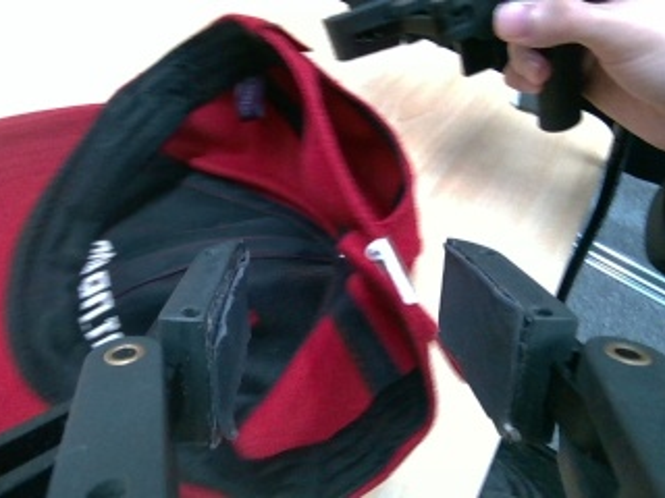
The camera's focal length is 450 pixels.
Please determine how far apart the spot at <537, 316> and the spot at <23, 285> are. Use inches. That's roughly 8.0 in.
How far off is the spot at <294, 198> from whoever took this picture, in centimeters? Maybe 24.6 cm.
